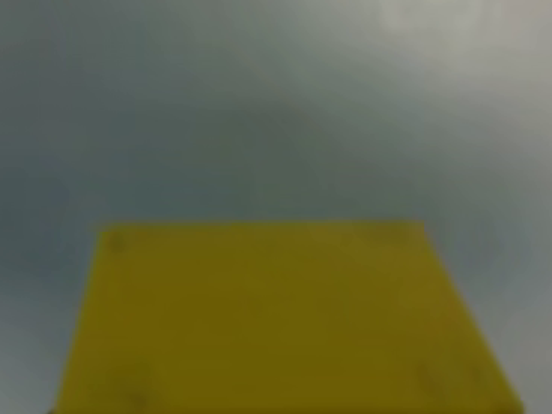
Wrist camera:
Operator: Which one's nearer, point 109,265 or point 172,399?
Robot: Point 172,399.
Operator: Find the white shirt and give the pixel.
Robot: White shirt not found.
